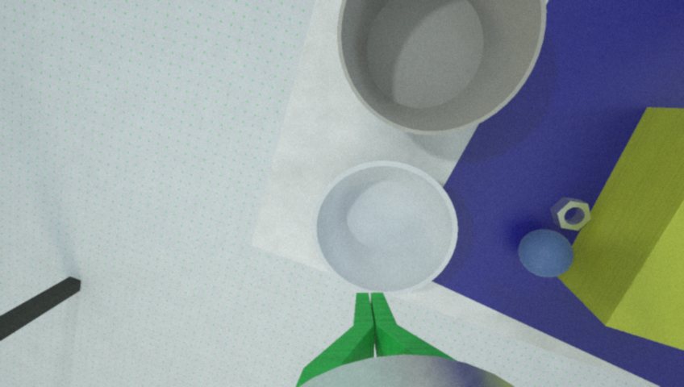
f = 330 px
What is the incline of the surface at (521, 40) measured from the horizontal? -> 80°
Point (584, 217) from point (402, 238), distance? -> 16.1 centimeters
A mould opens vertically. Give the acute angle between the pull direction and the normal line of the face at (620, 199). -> 90°
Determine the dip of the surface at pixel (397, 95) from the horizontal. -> 0°
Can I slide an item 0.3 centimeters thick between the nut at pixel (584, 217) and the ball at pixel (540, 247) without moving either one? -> Yes
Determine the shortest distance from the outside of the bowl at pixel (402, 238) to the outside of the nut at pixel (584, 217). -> 10.0 centimeters
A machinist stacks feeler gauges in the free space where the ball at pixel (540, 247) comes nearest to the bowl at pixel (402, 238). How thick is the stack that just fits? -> 7.0 centimeters
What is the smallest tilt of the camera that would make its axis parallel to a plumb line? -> 17°
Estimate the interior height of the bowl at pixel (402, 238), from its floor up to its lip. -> 4.2 centimeters
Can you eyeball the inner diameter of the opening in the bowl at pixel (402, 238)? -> 11.6 centimeters
